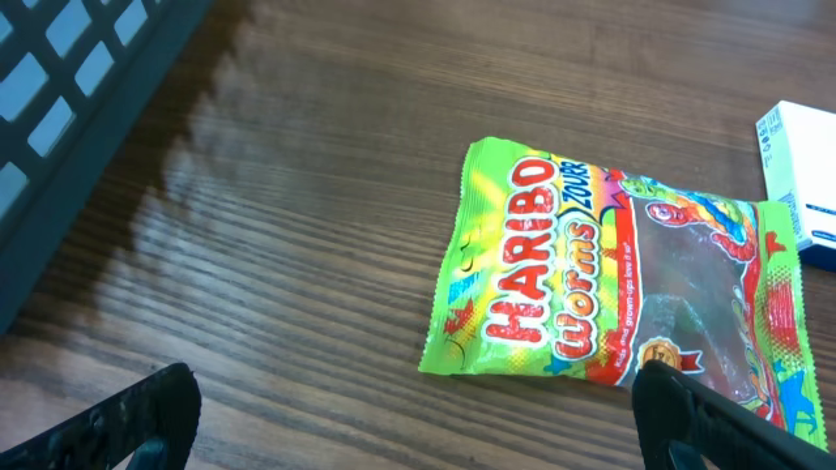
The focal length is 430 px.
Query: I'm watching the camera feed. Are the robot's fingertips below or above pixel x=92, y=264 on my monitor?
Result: below
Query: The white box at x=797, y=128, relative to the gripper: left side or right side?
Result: right
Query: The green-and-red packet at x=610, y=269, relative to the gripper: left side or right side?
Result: right
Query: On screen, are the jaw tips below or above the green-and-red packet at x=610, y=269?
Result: below
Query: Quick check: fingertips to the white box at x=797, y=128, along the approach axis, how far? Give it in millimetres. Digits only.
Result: 191
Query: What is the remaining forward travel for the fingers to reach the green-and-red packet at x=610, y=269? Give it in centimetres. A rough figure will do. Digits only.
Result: 9
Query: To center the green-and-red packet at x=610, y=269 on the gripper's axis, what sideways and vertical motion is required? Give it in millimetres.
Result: right 84 and down 22
